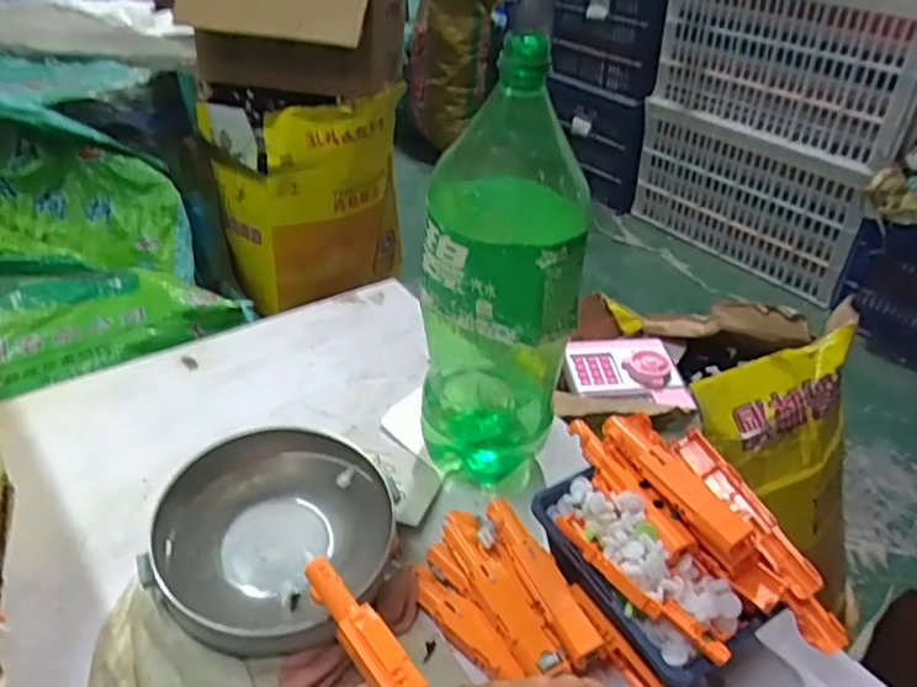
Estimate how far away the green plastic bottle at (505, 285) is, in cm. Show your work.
Endpoints: (522, 33), (485, 487)
Physical size ≈ 32.2 cm
Size in the image = √((522 − 485)² + (487 − 33)²) = 456 px
Focal length ≈ 690 px
Distance = focal length × physical size / size in the image = 690 × 32.2 / 456 = 48.7 cm
